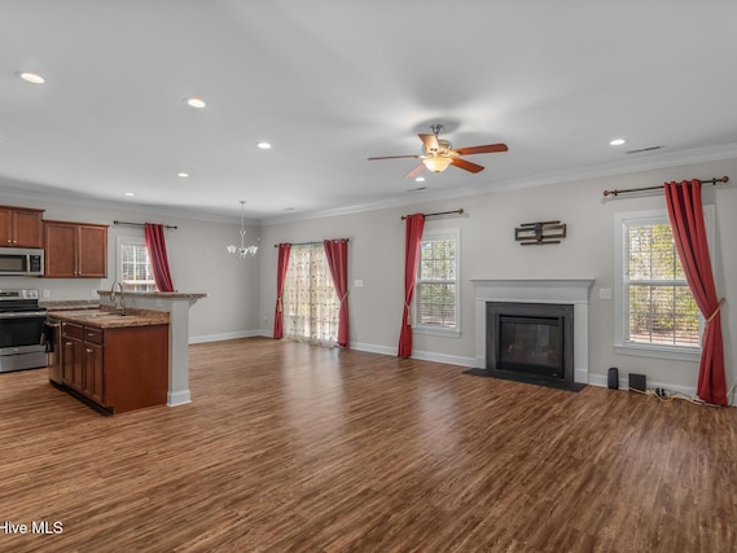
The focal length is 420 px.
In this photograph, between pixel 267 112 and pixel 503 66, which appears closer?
pixel 503 66

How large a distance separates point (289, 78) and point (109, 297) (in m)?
4.53

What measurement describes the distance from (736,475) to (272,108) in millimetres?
4504

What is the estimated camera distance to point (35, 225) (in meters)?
6.57

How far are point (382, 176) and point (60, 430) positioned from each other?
4718 millimetres

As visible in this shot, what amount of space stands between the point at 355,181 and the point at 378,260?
6.59ft

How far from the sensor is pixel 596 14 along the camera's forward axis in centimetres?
239

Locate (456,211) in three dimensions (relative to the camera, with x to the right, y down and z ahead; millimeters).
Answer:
(1423, -1053, 6806)

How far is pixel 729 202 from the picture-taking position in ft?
15.4

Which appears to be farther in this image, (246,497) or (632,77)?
(632,77)

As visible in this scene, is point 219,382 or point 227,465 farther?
point 219,382

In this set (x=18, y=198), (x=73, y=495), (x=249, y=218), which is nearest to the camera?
(x=73, y=495)

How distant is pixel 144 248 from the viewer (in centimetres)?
826

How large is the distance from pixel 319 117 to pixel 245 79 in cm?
86

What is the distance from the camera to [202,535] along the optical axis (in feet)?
7.26

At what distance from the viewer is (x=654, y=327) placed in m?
5.17

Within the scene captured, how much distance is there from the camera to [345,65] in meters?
2.89

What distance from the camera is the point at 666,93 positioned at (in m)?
3.41

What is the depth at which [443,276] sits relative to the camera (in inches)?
278

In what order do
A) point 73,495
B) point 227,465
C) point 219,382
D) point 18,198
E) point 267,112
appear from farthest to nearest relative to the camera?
1. point 18,198
2. point 219,382
3. point 267,112
4. point 227,465
5. point 73,495

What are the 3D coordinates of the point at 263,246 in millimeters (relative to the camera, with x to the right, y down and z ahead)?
(-2598, -737, 10221)

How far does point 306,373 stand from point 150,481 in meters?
3.36

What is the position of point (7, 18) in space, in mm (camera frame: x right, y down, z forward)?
(-2059, -1468, 2323)
